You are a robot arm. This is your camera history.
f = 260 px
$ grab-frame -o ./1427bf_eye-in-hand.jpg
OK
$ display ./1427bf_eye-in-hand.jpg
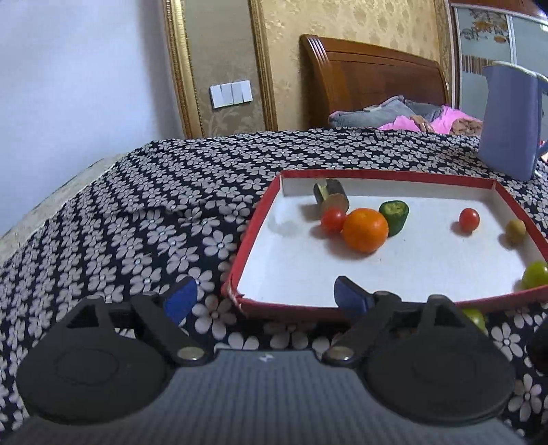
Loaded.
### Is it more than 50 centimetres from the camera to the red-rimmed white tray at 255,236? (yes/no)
No

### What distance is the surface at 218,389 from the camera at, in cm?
4.8 centimetres

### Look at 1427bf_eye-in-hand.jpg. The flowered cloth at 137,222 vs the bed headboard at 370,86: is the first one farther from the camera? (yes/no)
No

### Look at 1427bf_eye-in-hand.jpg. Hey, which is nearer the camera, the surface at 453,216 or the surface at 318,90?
The surface at 453,216

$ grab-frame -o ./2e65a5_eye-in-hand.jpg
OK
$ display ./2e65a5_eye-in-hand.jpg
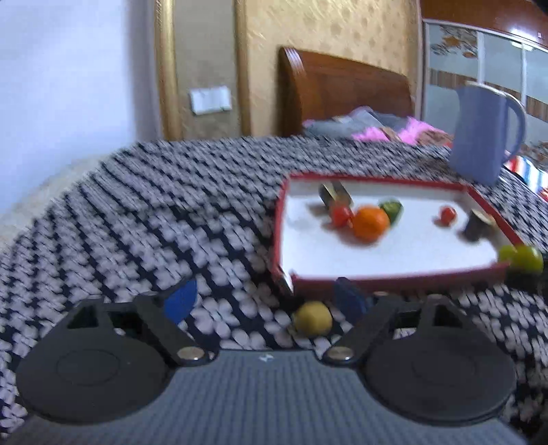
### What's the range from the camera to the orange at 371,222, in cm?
26.3 centimetres

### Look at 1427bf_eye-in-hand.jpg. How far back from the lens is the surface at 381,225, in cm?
21.7 centimetres

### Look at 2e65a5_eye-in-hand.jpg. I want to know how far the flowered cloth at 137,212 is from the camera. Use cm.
34.4 centimetres

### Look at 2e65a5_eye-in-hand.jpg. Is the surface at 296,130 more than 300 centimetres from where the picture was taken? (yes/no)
No

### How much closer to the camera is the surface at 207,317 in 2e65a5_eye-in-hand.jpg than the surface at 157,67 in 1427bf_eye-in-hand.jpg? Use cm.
60.3 centimetres

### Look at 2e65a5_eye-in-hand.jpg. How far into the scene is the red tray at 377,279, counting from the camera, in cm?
18.7 centimetres

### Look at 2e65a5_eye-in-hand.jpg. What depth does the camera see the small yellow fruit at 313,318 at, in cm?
17.3 centimetres

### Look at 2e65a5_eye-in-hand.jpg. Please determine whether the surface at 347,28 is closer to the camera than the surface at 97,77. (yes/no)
No

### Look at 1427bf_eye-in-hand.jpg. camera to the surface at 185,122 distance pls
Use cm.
86.7 centimetres

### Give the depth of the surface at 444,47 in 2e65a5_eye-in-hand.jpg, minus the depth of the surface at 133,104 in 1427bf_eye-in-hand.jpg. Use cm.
137.5 centimetres

